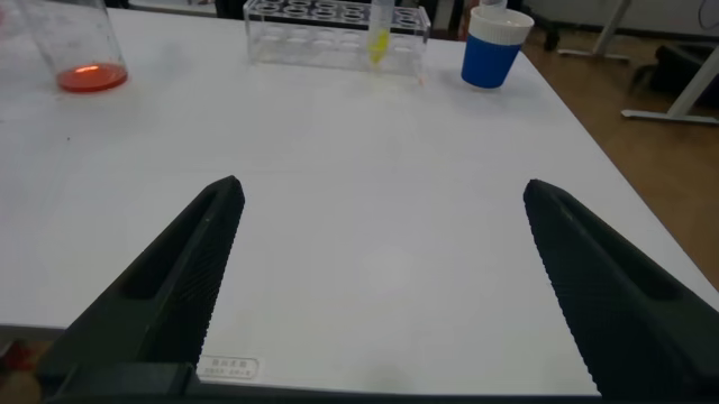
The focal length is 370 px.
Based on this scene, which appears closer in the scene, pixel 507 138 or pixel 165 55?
pixel 507 138

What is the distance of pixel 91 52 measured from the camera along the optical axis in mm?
386

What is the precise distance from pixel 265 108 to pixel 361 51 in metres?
0.178

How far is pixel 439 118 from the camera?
17.11 inches

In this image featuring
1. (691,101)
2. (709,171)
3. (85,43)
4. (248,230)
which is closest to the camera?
(248,230)

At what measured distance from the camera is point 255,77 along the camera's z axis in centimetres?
47.1

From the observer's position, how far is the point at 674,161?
5.830 ft

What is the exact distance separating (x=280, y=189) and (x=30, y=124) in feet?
0.888

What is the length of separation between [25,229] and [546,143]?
0.492 metres

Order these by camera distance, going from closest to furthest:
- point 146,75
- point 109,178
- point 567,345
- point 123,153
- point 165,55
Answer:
1. point 567,345
2. point 109,178
3. point 123,153
4. point 146,75
5. point 165,55

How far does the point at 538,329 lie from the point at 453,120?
265 mm

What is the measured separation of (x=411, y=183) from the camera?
342 mm

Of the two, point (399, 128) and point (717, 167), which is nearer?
point (399, 128)

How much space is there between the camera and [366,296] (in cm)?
24.9

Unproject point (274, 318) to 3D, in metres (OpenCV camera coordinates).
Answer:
(-0.052, 0.072, 0.232)

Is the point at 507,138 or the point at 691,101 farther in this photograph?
the point at 691,101

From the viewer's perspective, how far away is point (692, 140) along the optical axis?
6.368 ft

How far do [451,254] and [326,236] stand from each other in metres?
0.098

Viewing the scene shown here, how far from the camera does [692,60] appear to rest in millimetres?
2133

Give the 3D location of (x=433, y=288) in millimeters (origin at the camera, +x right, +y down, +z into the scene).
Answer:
(54, 59, 258)

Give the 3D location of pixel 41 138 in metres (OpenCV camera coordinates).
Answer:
(-0.303, -0.065, 0.346)

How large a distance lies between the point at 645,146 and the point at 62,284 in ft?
7.752

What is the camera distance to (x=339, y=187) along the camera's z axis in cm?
32.9
